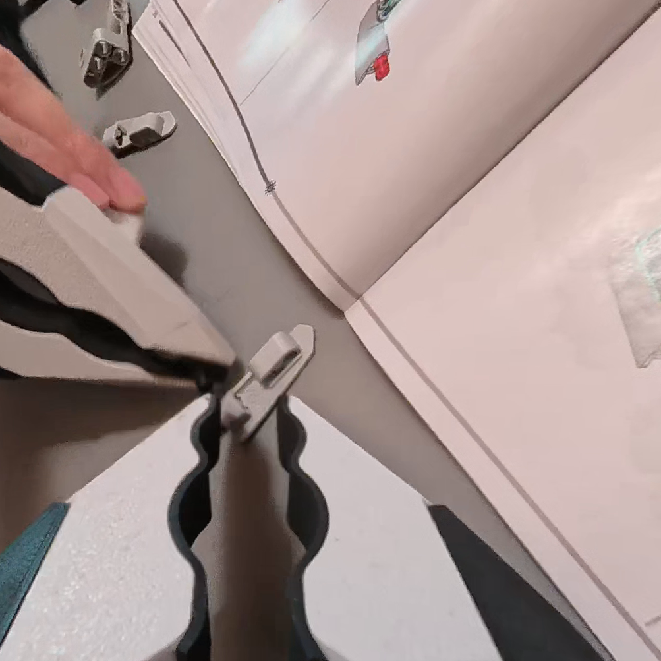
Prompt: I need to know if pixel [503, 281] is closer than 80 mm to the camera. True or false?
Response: False.

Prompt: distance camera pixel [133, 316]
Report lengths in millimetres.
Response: Approximately 143 mm.

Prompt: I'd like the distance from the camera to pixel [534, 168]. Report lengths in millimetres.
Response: Roughly 140 mm from the viewpoint.

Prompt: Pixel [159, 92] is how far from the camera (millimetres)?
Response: Maybe 238 mm.

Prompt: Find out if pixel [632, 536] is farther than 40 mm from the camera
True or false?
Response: True.

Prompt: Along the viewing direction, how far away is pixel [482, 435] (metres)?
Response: About 0.124 m from the camera.

